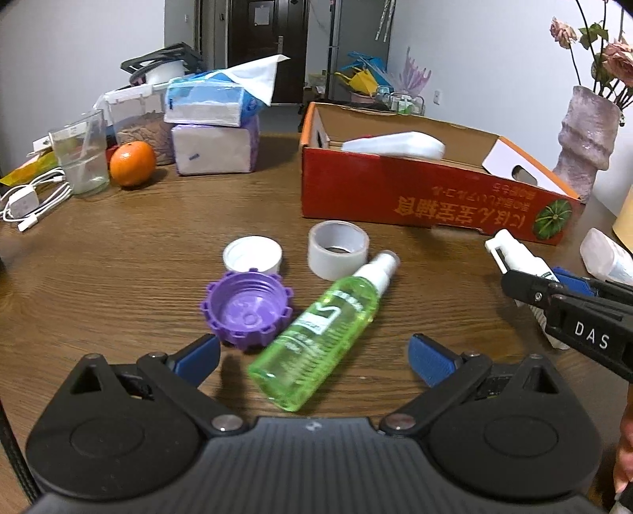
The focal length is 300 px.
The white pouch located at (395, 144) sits 19 cm from the camera.
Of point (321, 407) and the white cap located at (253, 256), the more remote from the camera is the white cap located at (253, 256).
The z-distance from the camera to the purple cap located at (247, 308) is 18 cm.
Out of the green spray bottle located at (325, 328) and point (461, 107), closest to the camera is the green spray bottle located at (325, 328).
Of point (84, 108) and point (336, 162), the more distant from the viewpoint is point (84, 108).
